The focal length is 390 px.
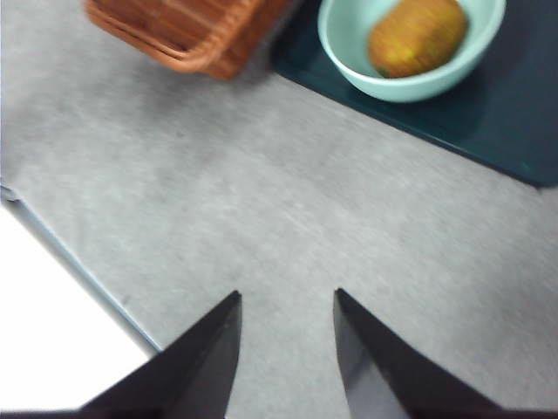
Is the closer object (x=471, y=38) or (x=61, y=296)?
(x=471, y=38)

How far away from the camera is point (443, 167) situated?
0.950 feet

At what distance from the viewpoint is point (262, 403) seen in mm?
277

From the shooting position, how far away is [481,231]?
26.7 centimetres

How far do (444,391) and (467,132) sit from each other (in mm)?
258

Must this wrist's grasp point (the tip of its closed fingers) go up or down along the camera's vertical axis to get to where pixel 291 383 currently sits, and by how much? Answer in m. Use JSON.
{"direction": "down", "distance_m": 0.093}

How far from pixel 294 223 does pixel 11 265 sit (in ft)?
0.981

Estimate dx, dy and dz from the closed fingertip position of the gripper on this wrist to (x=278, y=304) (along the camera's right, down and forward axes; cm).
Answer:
(-0.7, 4.3, 17.3)

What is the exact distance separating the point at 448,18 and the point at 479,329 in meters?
0.210

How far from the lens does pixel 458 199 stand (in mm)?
279

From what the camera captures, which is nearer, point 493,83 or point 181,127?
point 493,83

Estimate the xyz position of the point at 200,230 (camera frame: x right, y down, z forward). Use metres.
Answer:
(-0.073, 0.019, 0.339)

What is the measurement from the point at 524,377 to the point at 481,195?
117mm

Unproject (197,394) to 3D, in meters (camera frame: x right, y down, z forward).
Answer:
(-0.018, 0.038, 0.080)

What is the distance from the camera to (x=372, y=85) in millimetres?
274

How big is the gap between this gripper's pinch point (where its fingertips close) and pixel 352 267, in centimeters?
17.2

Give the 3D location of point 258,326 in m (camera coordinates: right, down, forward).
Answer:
(-0.021, 0.089, 0.296)

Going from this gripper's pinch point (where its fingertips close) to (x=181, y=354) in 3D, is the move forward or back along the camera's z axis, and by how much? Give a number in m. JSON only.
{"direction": "back", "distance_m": 0.040}

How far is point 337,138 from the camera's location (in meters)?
0.325

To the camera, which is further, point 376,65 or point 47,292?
point 47,292

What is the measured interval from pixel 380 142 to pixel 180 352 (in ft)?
0.856

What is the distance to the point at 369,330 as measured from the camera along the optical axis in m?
0.093

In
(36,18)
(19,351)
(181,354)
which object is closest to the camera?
(181,354)

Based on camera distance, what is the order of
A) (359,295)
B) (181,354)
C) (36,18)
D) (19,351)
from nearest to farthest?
(181,354), (359,295), (19,351), (36,18)

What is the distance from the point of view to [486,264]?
260 millimetres

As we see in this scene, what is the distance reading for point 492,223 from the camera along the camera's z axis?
267 millimetres

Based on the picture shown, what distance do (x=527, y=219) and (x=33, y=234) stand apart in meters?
0.441
